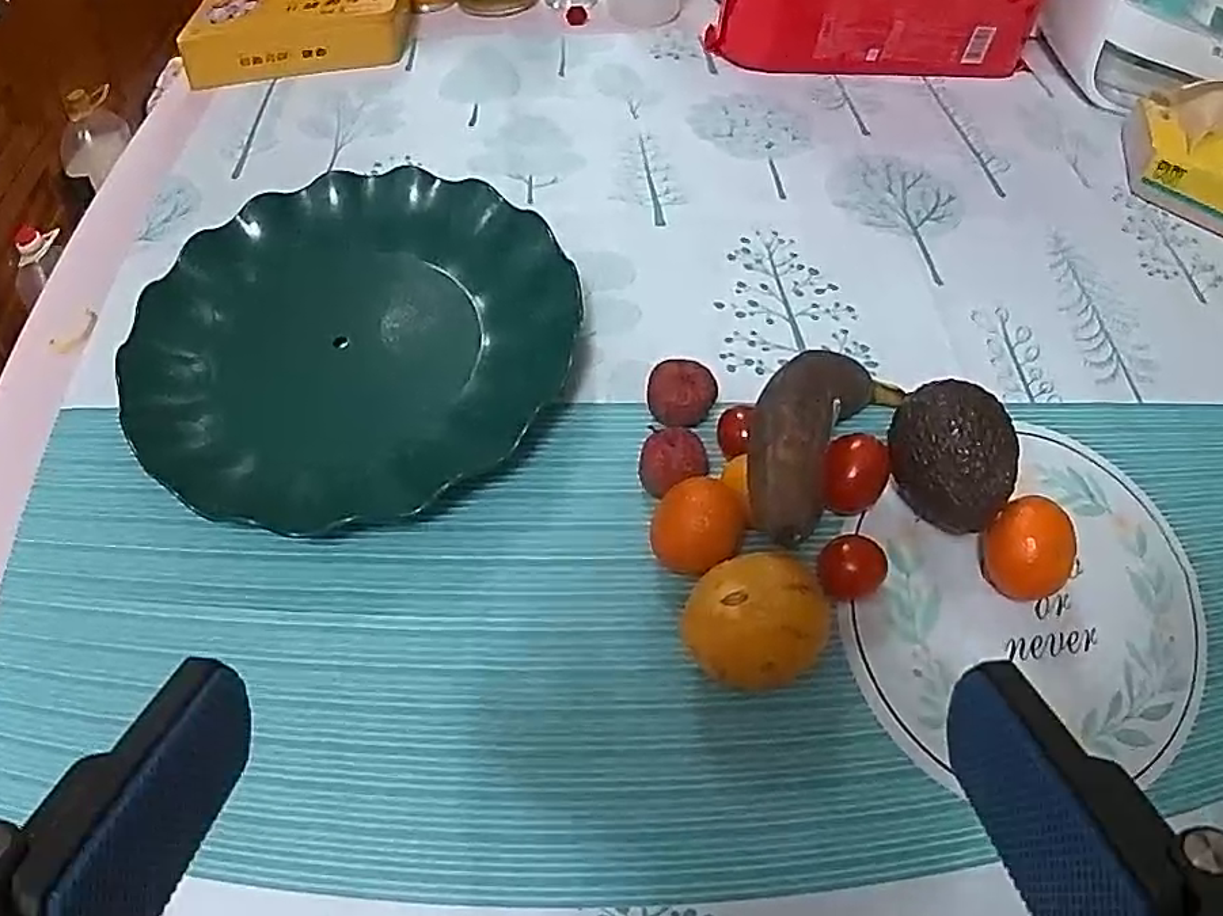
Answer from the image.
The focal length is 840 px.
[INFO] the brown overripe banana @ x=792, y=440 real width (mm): 33
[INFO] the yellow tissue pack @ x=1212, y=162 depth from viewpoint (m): 0.48
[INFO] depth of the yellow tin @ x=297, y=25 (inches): 22
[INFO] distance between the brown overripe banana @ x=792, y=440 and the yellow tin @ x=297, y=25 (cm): 50
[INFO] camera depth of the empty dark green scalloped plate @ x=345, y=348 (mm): 409
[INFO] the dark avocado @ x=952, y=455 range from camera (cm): 32
